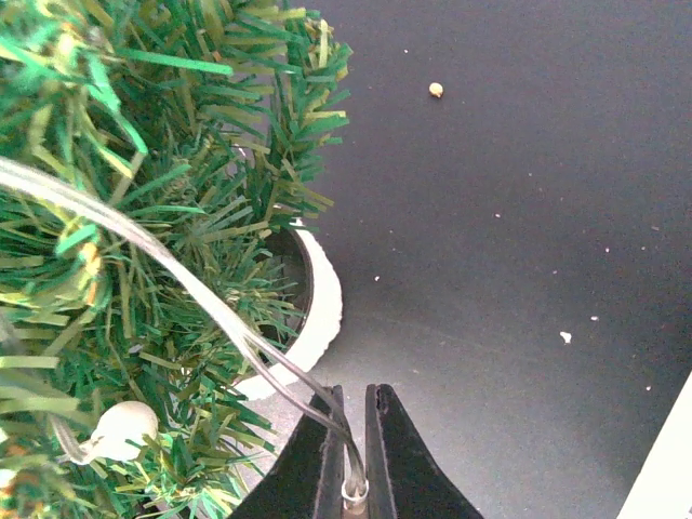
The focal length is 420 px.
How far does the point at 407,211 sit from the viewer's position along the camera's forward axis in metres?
0.279

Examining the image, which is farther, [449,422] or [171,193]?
[449,422]

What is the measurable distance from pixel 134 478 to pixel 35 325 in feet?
0.232

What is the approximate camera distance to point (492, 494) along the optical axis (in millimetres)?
225

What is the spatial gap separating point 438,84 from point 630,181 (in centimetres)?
13.4

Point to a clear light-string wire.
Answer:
(196,283)

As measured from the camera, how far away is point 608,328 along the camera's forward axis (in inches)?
8.91

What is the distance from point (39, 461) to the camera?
0.205 ft

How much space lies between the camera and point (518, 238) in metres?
0.252

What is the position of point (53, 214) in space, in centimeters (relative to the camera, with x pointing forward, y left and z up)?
(6.5, 4.5, 0.7)

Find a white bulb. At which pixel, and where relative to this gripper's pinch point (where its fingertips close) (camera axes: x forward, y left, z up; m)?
[122, 427], offset (0.012, 0.059, -0.009)

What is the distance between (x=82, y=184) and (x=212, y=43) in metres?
0.059

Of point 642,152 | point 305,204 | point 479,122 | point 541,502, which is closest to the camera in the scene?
point 305,204

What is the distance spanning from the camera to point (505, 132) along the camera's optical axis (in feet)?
0.885

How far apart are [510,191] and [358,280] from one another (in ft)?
0.361

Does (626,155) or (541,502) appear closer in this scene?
(541,502)

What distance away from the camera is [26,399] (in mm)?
60

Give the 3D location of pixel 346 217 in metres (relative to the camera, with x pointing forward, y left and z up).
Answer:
(0.291, -0.003, 0.029)

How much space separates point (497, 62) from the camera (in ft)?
0.927
